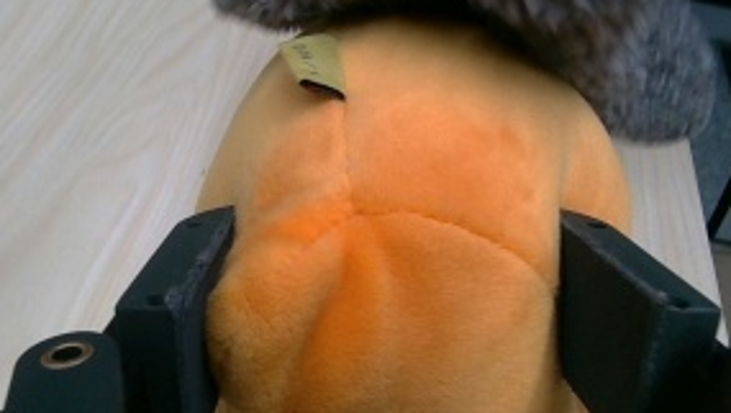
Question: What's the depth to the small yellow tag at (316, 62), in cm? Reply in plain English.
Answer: Measured from the camera, the small yellow tag at (316, 62) is 9.0 centimeters away.

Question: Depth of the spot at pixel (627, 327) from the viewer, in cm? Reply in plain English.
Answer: The spot at pixel (627, 327) sits 7.3 centimeters from the camera.

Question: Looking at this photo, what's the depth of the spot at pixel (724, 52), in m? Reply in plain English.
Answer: From the lens, the spot at pixel (724, 52) is about 1.350 meters away.

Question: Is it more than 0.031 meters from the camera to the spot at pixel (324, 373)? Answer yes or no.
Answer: yes

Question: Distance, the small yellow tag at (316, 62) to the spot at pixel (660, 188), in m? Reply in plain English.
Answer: Between the small yellow tag at (316, 62) and the spot at pixel (660, 188), the distance is 0.201 meters.

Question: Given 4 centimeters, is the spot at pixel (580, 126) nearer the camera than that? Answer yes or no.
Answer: no

